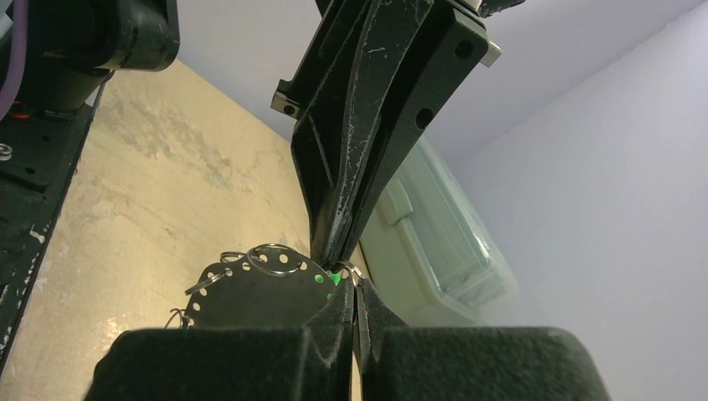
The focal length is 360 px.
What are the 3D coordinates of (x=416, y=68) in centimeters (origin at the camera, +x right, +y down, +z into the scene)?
(2.4, -5.9, 15.5)

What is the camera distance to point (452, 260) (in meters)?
0.602

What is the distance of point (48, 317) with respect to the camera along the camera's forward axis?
0.241m

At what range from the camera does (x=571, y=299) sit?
70.6cm

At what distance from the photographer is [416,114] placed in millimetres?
160

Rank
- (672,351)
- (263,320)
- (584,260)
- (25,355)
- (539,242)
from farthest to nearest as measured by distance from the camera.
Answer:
(539,242) > (584,260) > (672,351) > (25,355) > (263,320)

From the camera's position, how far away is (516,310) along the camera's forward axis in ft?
2.473

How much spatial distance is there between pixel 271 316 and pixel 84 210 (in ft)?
0.820

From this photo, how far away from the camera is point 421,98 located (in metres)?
0.158

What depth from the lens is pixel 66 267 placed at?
26.6 centimetres

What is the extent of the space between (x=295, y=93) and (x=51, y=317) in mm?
226

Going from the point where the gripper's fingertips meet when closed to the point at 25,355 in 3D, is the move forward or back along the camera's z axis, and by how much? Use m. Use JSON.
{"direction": "forward", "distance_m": 0.072}

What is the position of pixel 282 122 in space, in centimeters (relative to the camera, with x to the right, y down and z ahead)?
(-15.8, -16.8, 73.1)

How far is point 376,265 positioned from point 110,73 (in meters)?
0.499

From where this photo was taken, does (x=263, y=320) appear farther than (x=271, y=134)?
No

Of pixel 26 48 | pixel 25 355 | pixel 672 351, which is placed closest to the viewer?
pixel 25 355

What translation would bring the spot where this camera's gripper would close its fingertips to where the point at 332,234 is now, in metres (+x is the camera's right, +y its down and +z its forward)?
(-0.010, -0.013, 0.011)

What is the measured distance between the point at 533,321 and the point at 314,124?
2.341 ft

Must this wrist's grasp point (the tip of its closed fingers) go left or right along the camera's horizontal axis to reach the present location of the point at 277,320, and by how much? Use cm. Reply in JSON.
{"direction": "left", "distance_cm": 3.4}

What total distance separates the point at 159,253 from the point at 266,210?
0.672 ft

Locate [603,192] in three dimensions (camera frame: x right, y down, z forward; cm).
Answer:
(51.1, -2.7, 75.8)

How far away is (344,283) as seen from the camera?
13.1 centimetres

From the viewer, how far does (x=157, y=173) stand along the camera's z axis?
15.57 inches

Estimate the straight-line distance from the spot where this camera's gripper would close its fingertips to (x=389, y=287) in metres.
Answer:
0.522

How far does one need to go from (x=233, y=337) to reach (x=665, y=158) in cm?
93.1

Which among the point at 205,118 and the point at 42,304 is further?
the point at 205,118

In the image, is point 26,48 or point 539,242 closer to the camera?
point 26,48
